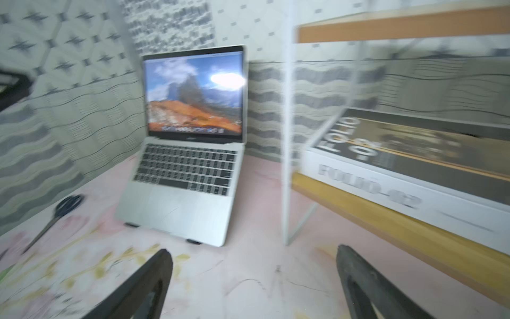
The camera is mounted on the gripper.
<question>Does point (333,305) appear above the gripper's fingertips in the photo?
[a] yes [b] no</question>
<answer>[b]</answer>
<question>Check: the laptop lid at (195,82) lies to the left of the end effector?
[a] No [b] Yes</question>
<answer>[b]</answer>
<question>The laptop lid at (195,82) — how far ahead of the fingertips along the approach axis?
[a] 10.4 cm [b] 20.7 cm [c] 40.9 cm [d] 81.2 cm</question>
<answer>[c]</answer>
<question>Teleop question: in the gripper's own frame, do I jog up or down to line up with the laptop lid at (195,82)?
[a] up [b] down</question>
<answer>[a]</answer>
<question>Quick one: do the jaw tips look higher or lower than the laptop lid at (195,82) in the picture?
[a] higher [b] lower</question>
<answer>[b]</answer>
